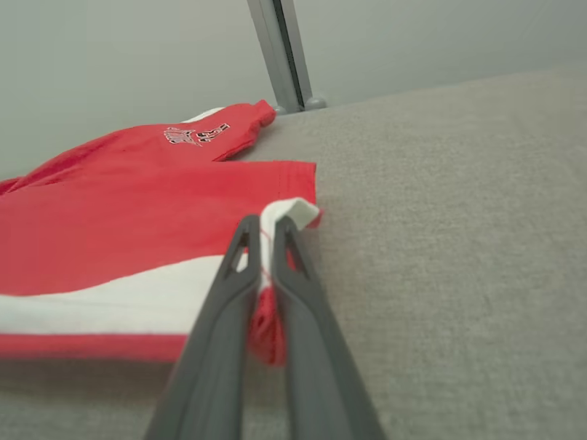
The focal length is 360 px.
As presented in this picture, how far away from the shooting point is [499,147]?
0.699 ft

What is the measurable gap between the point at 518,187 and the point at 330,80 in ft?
1.48

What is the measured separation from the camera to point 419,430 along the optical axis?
0.388 feet

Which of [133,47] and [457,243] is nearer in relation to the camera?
[457,243]

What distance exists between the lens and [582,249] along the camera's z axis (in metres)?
0.15

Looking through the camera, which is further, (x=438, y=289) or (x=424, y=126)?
(x=424, y=126)

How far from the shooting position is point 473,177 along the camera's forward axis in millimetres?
198

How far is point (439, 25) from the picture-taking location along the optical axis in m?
0.51

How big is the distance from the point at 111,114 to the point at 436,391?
71.8cm

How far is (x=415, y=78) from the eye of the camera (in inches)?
22.14

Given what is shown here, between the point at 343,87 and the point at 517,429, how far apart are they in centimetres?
55.3

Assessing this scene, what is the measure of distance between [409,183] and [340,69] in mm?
422

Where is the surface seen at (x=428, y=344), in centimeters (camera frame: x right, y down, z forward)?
(5.0, 4.7, 13.7)

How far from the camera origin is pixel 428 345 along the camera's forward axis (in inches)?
5.41

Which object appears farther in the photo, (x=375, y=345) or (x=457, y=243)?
(x=457, y=243)

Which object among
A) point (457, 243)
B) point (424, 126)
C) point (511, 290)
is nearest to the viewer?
point (511, 290)

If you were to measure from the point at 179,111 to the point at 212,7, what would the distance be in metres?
0.20

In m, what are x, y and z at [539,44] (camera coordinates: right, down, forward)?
(0.352, -0.251, 0.509)

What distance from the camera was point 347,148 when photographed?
0.818ft

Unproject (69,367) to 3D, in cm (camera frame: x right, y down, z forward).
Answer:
(-10.7, 7.1, 16.3)

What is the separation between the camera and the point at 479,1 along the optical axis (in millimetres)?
479

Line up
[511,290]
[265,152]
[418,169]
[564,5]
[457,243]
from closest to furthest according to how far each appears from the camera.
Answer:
[511,290]
[457,243]
[418,169]
[265,152]
[564,5]

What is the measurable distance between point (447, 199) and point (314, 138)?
0.12 m
